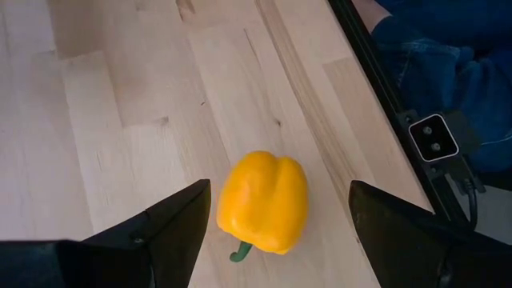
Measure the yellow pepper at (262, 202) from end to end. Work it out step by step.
Actual size ≈ 7.5 cm
Edge pixels: (262, 151), (262, 250)
Size in the image = 250 - 151 = 99 px
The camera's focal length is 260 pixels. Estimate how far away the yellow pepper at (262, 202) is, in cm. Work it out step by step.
Distance from the camera = focal length * actual size / size in the image = 260 * 7.5 / 99 = 19.7 cm
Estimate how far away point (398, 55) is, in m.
0.321
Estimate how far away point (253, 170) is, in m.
0.199
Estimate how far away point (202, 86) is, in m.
0.288
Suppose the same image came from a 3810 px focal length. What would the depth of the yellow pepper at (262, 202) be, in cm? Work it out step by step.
Distance from the camera = focal length * actual size / size in the image = 3810 * 7.5 / 99 = 288.6 cm
